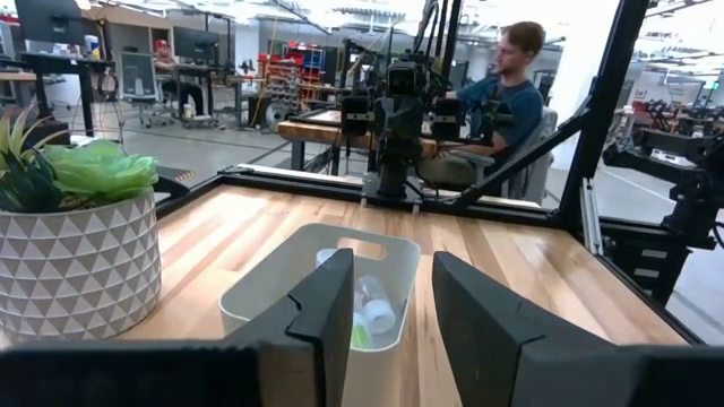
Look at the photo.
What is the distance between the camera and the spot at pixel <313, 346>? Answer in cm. 6.0 cm
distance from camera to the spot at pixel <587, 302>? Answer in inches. 18.7 in
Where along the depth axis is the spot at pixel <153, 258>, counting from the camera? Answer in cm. 36.4 cm
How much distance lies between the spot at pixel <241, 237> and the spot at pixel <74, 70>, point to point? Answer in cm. 403.8 cm
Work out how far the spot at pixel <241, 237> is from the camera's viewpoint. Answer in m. 0.553 m
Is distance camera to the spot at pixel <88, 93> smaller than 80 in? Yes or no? No
